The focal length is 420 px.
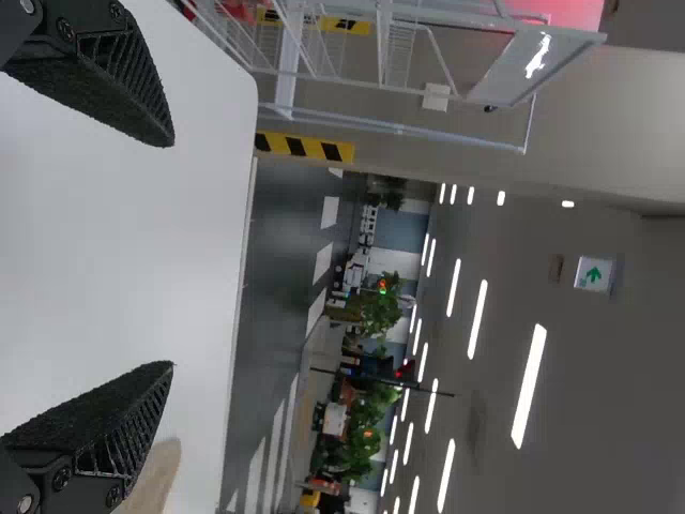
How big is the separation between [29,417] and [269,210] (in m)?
3.505

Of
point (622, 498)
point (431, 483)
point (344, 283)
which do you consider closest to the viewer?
point (622, 498)

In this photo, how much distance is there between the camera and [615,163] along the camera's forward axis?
1986 millimetres

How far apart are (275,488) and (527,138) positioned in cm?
633.4

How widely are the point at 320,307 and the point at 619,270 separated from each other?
5968mm

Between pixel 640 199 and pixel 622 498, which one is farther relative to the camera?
pixel 622 498

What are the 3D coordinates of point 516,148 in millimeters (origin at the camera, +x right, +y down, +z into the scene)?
(764, -458, 1831)

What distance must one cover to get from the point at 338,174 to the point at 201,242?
755.3 cm

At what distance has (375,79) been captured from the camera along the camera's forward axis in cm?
208.7

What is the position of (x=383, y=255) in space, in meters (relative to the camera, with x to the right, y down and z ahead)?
(1.251, 0.075, 12.591)

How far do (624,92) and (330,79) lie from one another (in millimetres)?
1392

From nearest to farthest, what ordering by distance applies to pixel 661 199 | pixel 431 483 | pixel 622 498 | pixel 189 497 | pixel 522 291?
pixel 189 497 < pixel 661 199 < pixel 622 498 < pixel 522 291 < pixel 431 483

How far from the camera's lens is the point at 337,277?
10289mm

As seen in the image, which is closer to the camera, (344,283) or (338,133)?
(338,133)

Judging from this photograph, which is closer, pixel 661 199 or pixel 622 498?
pixel 661 199

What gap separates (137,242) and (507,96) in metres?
1.535

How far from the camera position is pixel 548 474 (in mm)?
3550

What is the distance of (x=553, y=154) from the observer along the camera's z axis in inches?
79.34

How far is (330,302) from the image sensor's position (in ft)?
31.668

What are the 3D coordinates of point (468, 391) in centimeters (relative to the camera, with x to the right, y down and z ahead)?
(198.0, 217.0, 656.1)

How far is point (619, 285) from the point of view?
115.25 inches

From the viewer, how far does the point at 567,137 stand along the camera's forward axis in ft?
6.554

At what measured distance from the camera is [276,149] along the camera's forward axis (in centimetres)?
221.1
